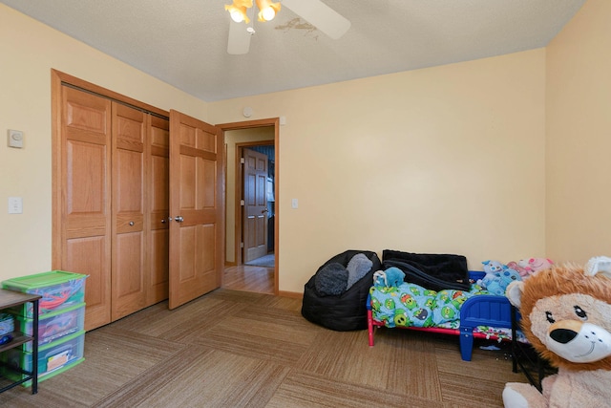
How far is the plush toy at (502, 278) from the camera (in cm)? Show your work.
Edge pixels: (482, 262), (521, 279)
Physical span ≈ 33.4 cm
Span in pixels = √((521 − 482)² + (279 − 262)²) = 43 px
Focal length ≈ 270 px
Depth = focal length × physical span / span in pixels = 270 × 33.4 / 43 = 209.7 cm
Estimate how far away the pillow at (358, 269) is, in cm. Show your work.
Edge pixels: (346, 287), (372, 261)
Physical span ≈ 32.8 cm
Span in pixels = √((372 − 346)² + (287 − 261)²) = 37 px
Depth = focal length × physical span / span in pixels = 270 × 32.8 / 37 = 239.4 cm
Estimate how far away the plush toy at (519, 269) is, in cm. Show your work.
Edge pixels: (511, 261), (527, 276)
Physical span ≈ 18.2 cm
Span in pixels = √((527 − 511)² + (276 − 261)²) = 22 px
Depth = focal length × physical span / span in pixels = 270 × 18.2 / 22 = 223.4 cm
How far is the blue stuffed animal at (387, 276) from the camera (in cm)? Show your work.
Edge pixels: (373, 276), (405, 276)
Physical span ≈ 26.7 cm
Span in pixels = 405 − 373 = 32 px
Depth = focal length × physical span / span in pixels = 270 × 26.7 / 32 = 225.3 cm
